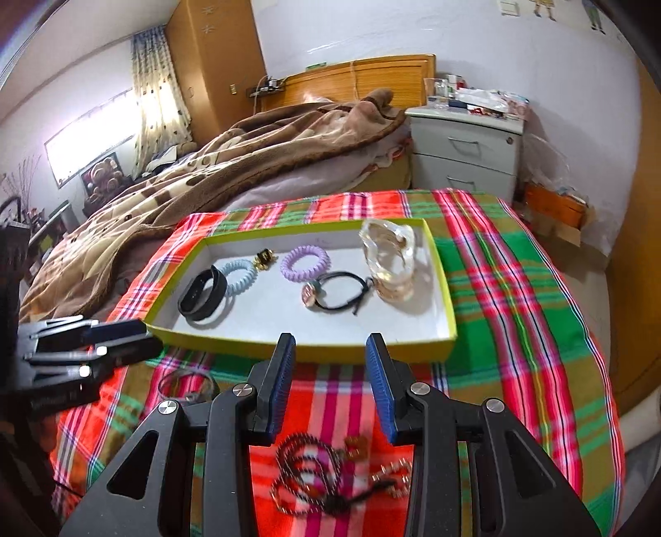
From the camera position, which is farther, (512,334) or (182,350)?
(182,350)

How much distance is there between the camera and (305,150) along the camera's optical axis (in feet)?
2.074

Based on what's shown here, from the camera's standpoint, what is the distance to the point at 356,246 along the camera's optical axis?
0.916 feet

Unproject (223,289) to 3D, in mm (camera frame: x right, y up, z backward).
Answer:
(-106, -12, -242)

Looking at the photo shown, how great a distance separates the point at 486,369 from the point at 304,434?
0.447 ft

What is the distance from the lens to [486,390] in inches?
5.52

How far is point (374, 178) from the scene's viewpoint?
0.771 metres

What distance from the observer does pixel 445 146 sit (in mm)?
693

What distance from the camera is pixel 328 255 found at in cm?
27.0

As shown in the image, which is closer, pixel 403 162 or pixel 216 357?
pixel 216 357

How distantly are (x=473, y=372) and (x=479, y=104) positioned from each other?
37.05 inches

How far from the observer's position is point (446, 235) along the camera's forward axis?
273 mm

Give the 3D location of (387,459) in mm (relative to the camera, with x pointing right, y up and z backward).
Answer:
(36, -112, -124)

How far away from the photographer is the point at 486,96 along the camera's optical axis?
62.3cm

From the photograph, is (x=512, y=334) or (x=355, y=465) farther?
(x=512, y=334)

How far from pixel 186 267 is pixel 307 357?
199 mm

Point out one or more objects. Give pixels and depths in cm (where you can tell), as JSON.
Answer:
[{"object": "lilac spiral hair tie", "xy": [305, 262]}, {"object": "white floor", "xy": [383, 322], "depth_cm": 20.2}, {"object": "small gold-and-black clip", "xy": [265, 259], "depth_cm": 27.9}, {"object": "round pinkish charm", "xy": [309, 295], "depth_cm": 22.3}, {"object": "pale blue spiral hair tie", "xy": [240, 275]}, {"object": "black rubber wristband", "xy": [205, 300]}]

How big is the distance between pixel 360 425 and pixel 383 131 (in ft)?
2.595
